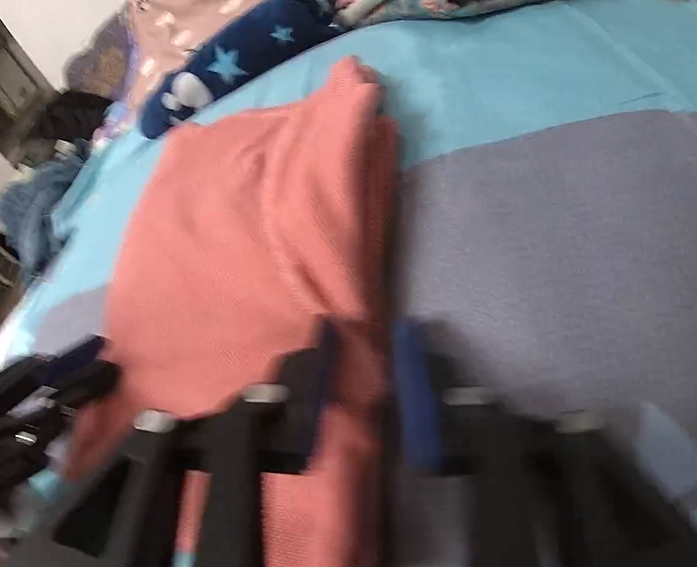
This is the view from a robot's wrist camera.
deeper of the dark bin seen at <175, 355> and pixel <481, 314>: no dark bin in this image
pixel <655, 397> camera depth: 7.5cm
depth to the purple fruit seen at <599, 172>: not in this picture
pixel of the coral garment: <258, 236>
